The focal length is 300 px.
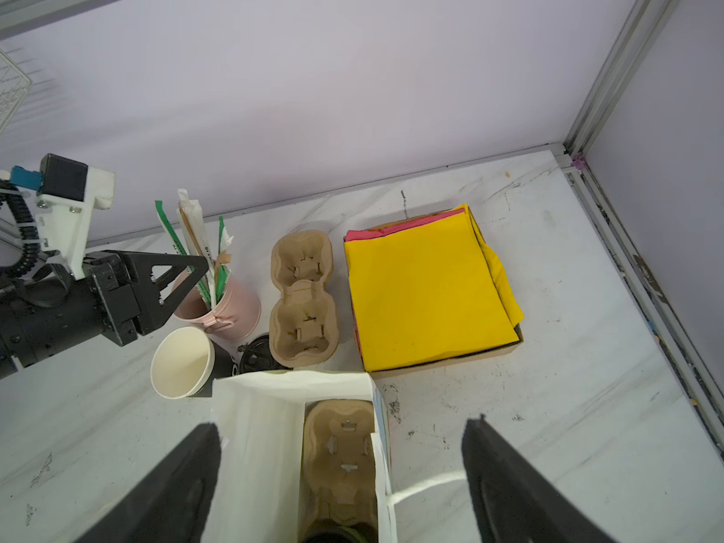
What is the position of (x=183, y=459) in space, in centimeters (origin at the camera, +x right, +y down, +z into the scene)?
(-4.5, 4.4, 7.4)

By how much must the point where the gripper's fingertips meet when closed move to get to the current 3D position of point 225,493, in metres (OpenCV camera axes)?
(-0.092, 0.105, 0.125)

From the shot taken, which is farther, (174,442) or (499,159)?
(499,159)

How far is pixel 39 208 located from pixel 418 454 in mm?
463

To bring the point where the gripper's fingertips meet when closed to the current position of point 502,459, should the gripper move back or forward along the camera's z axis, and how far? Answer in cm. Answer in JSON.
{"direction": "back", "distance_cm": 1.7}

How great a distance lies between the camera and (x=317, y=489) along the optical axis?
372 mm

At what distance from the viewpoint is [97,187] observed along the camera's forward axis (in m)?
0.233

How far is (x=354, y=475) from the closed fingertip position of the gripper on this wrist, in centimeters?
35.6

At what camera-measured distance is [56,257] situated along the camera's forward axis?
0.219 metres

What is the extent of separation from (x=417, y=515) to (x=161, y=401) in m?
0.418

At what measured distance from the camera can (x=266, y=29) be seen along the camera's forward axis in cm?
37.6

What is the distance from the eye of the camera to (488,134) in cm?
57.5

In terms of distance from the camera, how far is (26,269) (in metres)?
0.207

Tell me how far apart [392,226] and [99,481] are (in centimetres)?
59.1

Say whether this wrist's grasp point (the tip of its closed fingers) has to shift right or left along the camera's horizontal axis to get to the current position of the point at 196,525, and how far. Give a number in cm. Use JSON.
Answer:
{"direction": "left", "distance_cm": 3.6}

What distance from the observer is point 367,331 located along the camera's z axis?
1.444 feet

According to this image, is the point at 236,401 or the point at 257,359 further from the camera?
the point at 257,359

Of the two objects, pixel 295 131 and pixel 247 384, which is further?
pixel 295 131

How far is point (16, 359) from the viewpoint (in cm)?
19.9

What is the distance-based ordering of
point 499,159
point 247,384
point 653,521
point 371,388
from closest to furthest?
1. point 371,388
2. point 247,384
3. point 653,521
4. point 499,159

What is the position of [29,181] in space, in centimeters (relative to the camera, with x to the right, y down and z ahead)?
(-23.9, -6.1, 19.7)

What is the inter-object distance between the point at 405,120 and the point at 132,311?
0.477 meters

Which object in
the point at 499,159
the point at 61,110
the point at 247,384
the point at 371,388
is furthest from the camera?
the point at 499,159

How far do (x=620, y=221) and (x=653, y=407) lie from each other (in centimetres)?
29.8

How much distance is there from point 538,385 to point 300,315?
0.345 meters

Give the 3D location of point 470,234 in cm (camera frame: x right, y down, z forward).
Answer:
(16.5, -5.5, 48.5)

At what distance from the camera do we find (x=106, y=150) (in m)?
0.488
